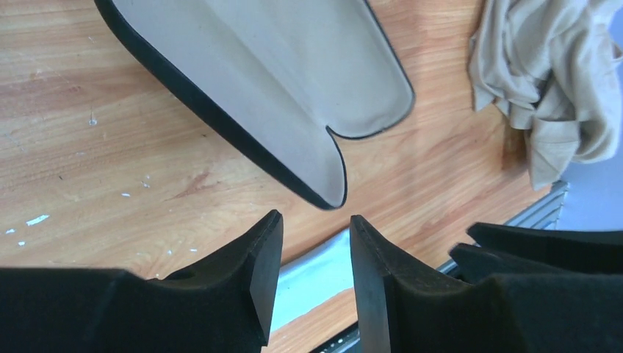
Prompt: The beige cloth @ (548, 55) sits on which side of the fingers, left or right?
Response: right

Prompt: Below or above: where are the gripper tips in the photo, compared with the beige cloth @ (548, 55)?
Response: below

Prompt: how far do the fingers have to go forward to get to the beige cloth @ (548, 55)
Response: approx. 7.6in

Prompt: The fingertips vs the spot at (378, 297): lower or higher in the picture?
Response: higher

